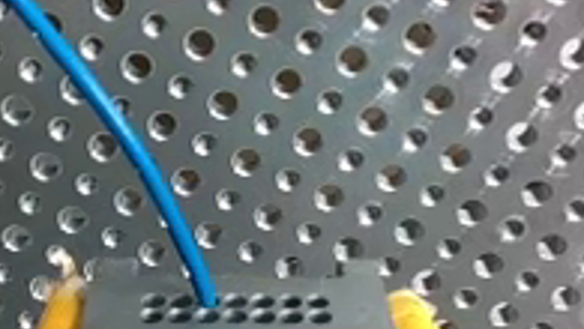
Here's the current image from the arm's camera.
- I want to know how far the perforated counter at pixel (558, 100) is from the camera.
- 27.3 cm.
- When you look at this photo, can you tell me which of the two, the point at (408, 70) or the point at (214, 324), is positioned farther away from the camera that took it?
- The point at (408, 70).
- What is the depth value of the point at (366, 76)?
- 26.8 cm.
